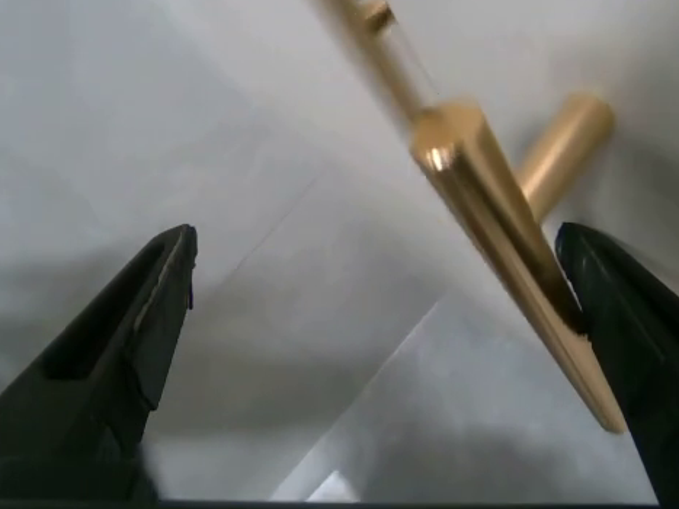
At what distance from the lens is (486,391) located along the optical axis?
773 mm

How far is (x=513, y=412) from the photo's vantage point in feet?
2.395

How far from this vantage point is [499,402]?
752 mm

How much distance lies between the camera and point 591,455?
64.0 cm

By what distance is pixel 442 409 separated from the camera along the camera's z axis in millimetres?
808

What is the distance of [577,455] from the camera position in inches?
25.57

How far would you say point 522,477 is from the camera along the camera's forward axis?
682 millimetres
